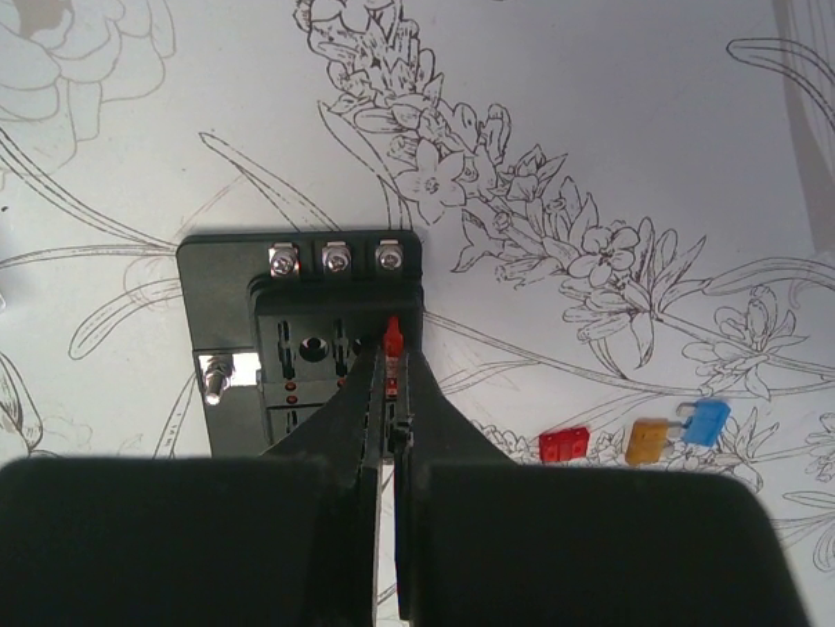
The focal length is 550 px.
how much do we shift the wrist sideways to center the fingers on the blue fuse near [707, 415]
Right 12.4cm.
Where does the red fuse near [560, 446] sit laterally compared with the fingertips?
Right 6.7cm.
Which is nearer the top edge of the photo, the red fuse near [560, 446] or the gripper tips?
The gripper tips.
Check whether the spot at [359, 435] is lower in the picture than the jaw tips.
Yes.
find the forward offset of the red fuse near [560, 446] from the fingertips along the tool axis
0.6cm.
